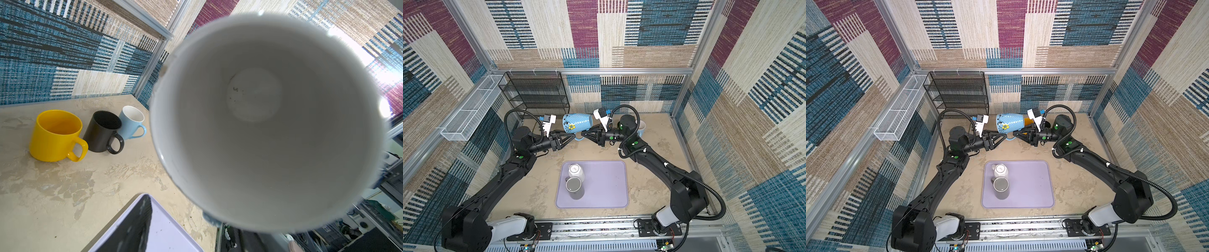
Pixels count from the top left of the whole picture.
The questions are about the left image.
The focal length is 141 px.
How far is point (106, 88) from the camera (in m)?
0.68
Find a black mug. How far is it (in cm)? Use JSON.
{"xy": [103, 131], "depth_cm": 39.6}
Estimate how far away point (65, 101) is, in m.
0.49
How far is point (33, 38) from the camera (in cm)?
35.2
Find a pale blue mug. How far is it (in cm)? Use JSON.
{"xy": [132, 122], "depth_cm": 49.0}
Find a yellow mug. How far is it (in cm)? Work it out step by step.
Pixel: (56, 135)
Endpoints: (58, 110), (58, 160)
Size in pixels = 160 − 110 = 50 px
Actual size ≈ 11.8 cm
Distance from the camera = focal length × actual size ÷ size in pixels = 141 × 11.8 ÷ 50 = 33.3 cm
